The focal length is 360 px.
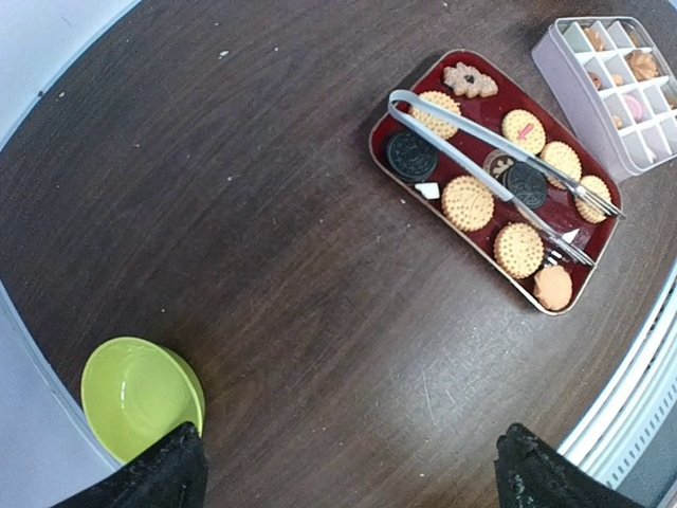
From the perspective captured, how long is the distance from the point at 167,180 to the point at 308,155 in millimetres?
133

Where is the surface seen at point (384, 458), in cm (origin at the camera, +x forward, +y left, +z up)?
(28.1, -3.2, -17.0)

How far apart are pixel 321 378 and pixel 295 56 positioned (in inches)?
11.88

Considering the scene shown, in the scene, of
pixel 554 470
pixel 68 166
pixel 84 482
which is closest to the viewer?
pixel 554 470

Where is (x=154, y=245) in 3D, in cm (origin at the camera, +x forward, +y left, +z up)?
(28.9, 17.3, 1.8)

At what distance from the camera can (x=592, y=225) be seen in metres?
0.302

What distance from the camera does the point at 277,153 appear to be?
299mm

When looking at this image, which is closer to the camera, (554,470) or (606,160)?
(554,470)

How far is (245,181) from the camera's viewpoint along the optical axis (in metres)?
0.296

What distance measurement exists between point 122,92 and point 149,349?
27.0 cm

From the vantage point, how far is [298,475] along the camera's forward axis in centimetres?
27.7

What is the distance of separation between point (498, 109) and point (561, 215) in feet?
0.394

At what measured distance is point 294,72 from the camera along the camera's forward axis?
1.006ft

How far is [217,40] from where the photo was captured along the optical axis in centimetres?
30.8

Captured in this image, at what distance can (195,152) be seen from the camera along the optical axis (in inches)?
11.68

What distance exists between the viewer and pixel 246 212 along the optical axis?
294 mm

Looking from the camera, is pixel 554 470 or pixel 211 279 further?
pixel 211 279
